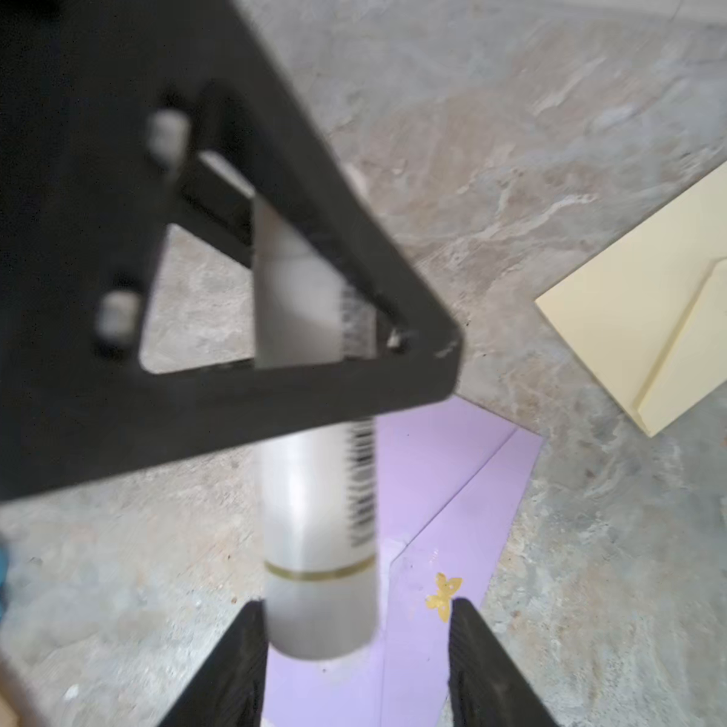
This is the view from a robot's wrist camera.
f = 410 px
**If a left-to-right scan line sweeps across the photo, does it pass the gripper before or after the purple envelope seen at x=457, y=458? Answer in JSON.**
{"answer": "before"}

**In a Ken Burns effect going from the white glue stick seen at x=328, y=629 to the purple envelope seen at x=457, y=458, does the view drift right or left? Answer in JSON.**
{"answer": "right"}

